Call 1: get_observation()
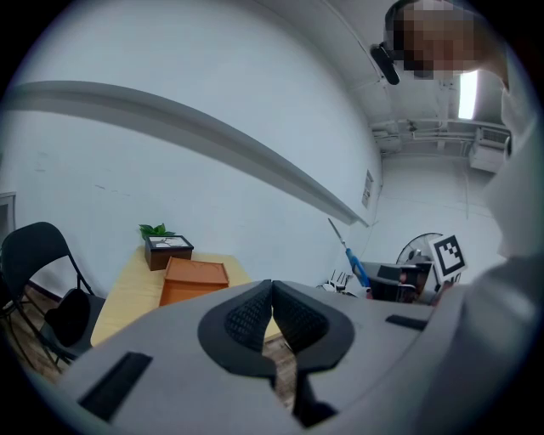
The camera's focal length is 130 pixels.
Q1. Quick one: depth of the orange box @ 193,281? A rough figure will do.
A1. It's about 0.4 meters away.

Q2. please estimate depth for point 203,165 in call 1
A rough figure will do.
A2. Around 0.7 meters.

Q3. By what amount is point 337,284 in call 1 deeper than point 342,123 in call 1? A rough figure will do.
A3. The gap is 0.6 meters.

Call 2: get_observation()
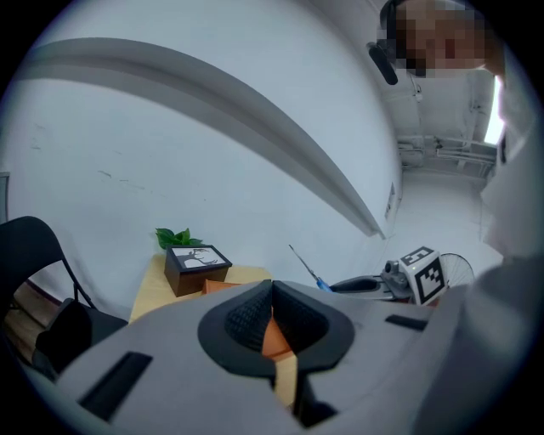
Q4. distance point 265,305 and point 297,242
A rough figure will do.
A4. Roughly 0.8 meters.

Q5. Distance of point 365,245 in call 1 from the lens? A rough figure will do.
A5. Roughly 2.3 meters from the viewpoint.

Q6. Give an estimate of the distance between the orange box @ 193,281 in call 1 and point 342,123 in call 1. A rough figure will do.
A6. Estimated: 1.8 meters.

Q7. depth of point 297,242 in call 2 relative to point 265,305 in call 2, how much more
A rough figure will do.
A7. Roughly 0.8 meters.

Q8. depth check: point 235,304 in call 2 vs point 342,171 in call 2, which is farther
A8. The farther one is point 342,171 in call 2.

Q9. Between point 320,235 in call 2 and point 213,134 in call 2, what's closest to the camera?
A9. Point 213,134 in call 2 is in front.

